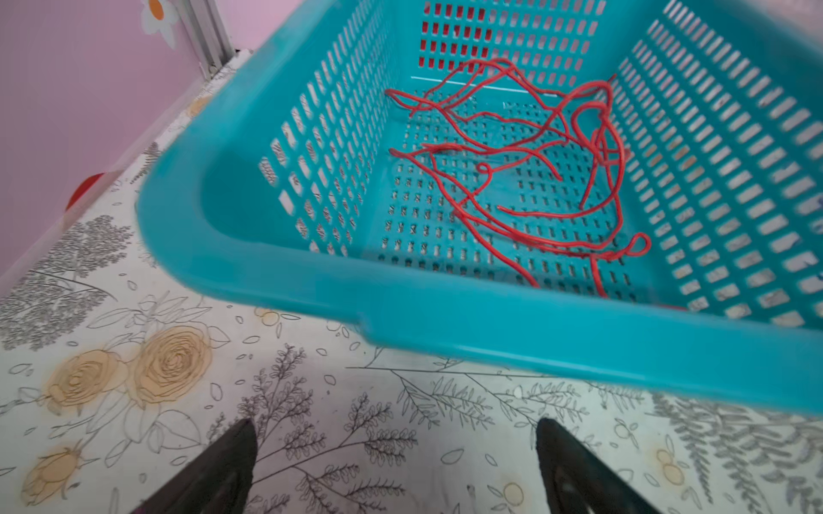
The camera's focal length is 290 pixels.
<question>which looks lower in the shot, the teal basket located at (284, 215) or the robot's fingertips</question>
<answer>the robot's fingertips</answer>
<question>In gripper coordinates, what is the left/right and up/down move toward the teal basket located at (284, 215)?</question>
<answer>left 1.7 in, up 2.2 in</answer>
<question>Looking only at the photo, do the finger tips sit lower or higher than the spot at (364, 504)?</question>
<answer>higher</answer>
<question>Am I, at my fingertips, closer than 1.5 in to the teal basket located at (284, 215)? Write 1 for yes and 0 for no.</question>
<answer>0</answer>
